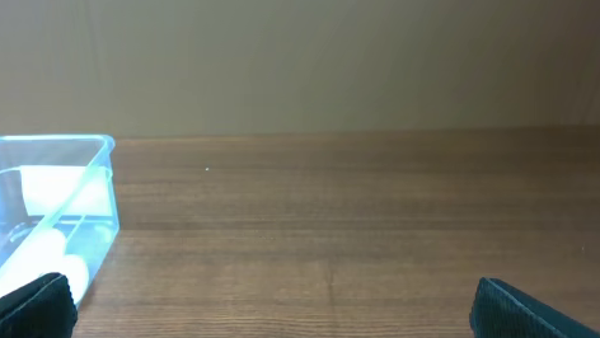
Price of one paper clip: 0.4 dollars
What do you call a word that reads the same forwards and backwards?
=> A palindrome
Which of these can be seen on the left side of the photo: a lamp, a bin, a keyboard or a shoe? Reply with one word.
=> Bin
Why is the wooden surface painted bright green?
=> It isn't green; the wooden surface is brown.
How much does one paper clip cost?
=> 0.4 dollars
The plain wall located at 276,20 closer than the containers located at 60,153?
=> No.
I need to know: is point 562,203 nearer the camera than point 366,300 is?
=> No.
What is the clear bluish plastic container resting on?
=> It is resting on the brown wooden surface.
